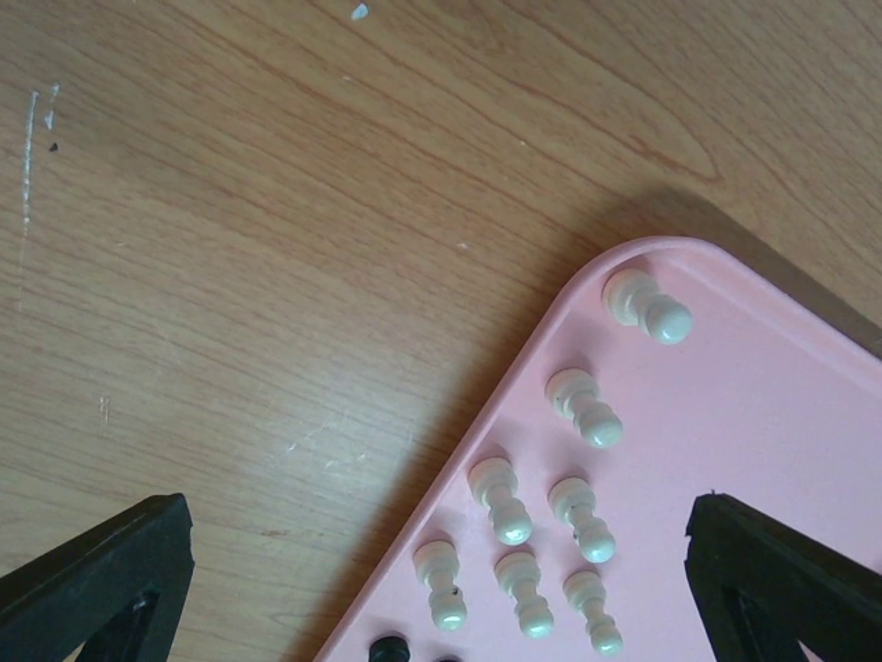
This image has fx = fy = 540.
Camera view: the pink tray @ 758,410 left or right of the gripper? right
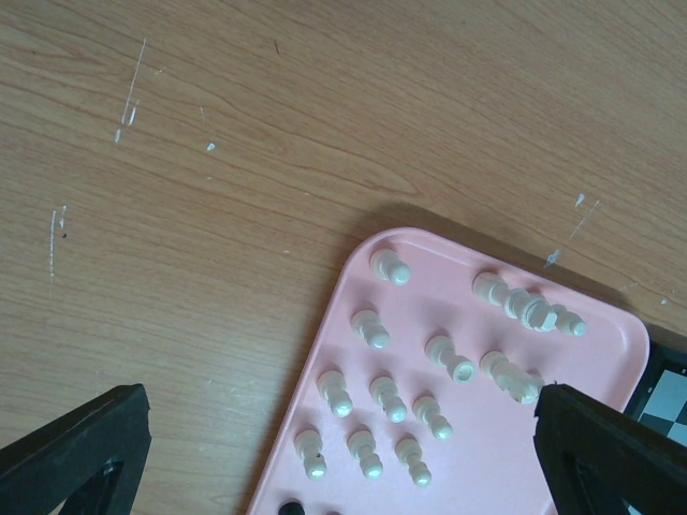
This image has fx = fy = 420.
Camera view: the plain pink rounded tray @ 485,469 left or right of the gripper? right
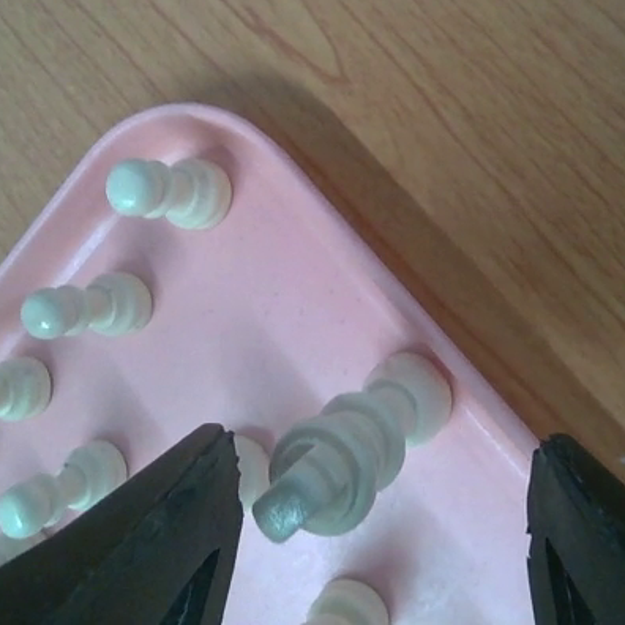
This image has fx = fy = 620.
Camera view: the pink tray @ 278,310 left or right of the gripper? left
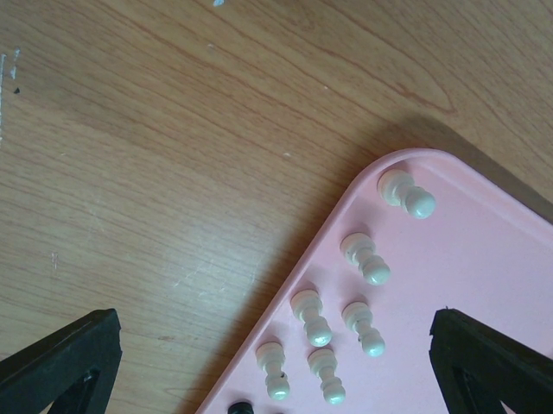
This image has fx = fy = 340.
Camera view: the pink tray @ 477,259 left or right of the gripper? right
